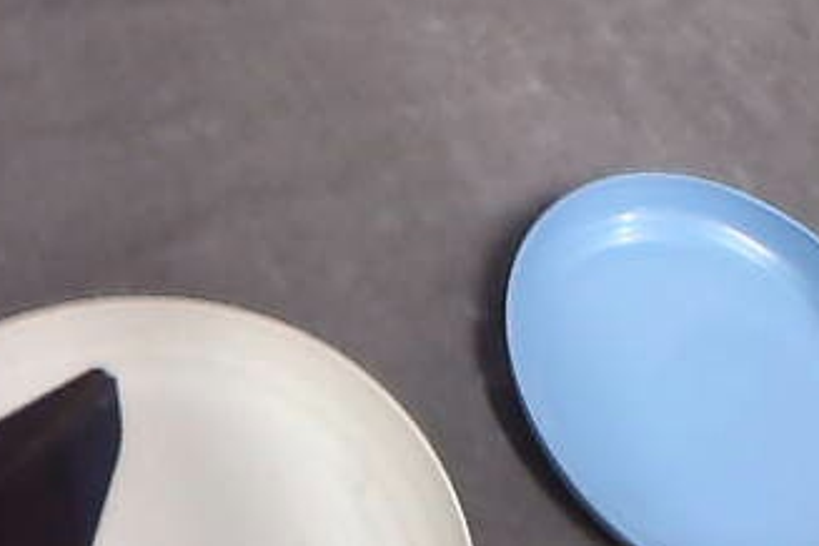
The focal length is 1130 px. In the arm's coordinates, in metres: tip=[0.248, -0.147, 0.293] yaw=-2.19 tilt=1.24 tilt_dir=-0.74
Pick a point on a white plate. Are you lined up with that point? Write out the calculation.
White plate: pixel (254, 524)
Spot straight below the gripper: below the picture
Gap right in the picture ~ -0.013 m
Gap up in the picture ~ 0.127 m
Picture right, in the arm's axes = (cos(yaw), sin(yaw)) = (cos(-2.19), sin(-2.19)) = (-0.580, -0.814)
Picture up, in the arm's axes = (-sin(yaw), cos(yaw)) = (0.814, -0.580)
Move = gap right * picture right + gap up * picture up = -0.013 * (-0.580, -0.814) + 0.127 * (0.814, -0.580) = (0.111, -0.063) m
Goal = tip + move = (0.248, -0.147) + (0.111, -0.063) = (0.359, -0.210) m
Distance to move = sqrt(0.111**2 + (-0.063)**2) = 0.128 m
Lined up (within 0.02 m)? 0.128 >= 0.02, so no
